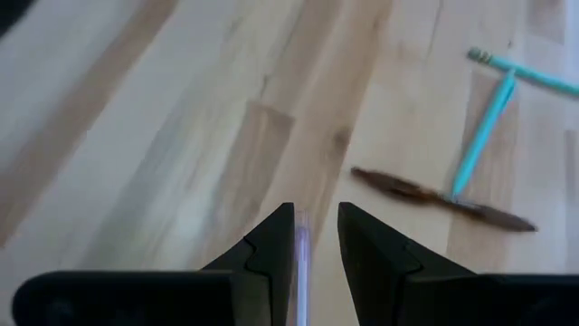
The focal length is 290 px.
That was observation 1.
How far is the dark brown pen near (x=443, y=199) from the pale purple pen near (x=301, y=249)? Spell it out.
Eleven centimetres
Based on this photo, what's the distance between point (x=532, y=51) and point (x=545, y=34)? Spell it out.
Three centimetres
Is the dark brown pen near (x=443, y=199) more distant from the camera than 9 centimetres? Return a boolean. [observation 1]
True
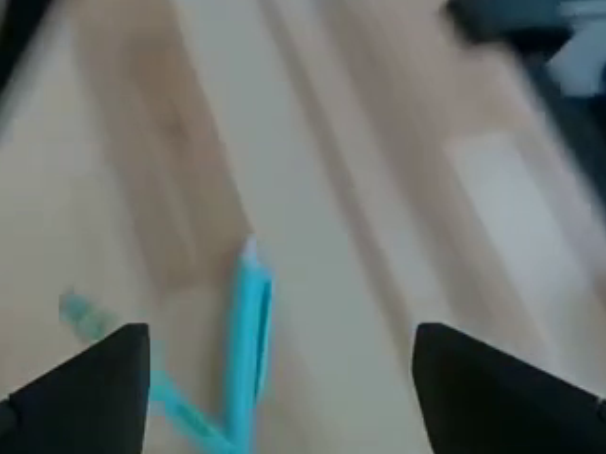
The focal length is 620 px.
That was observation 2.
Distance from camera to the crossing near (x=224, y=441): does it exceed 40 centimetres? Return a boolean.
False
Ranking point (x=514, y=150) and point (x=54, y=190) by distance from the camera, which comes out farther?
Point (x=514, y=150)
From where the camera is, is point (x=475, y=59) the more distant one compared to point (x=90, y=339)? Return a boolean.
True
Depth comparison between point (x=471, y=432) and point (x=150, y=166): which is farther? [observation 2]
Point (x=150, y=166)
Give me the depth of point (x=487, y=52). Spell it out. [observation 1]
Twenty-seven centimetres
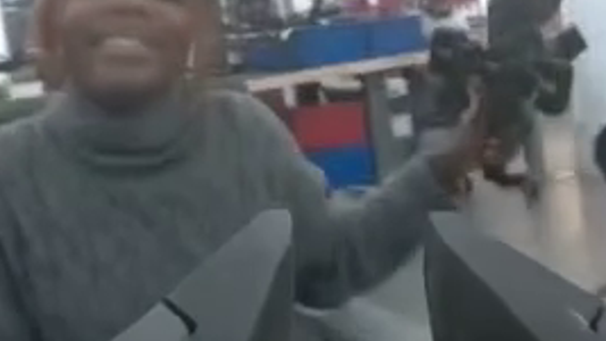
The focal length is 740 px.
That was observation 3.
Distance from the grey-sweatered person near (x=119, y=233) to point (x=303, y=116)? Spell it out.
Two hundred seventy-nine centimetres
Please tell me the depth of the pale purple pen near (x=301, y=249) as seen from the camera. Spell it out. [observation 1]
Nineteen centimetres
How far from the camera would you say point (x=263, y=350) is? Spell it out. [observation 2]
Nineteen centimetres
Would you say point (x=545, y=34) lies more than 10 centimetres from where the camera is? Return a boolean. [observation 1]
True
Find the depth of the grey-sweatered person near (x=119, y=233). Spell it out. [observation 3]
Sixty-six centimetres
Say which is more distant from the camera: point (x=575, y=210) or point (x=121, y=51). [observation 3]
Point (x=575, y=210)
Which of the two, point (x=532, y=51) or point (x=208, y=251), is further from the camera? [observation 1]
Point (x=532, y=51)
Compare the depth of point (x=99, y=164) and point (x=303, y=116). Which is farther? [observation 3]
Point (x=303, y=116)
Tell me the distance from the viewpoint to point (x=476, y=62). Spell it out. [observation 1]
Twenty-seven centimetres
